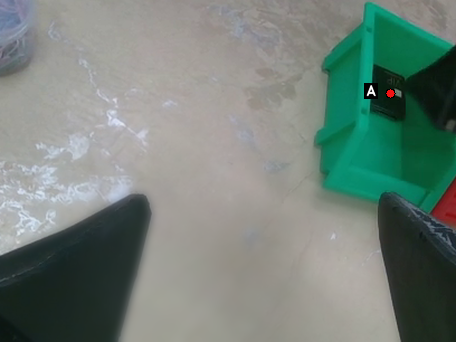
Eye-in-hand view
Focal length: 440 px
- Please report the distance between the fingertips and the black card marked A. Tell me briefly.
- About 375 mm.
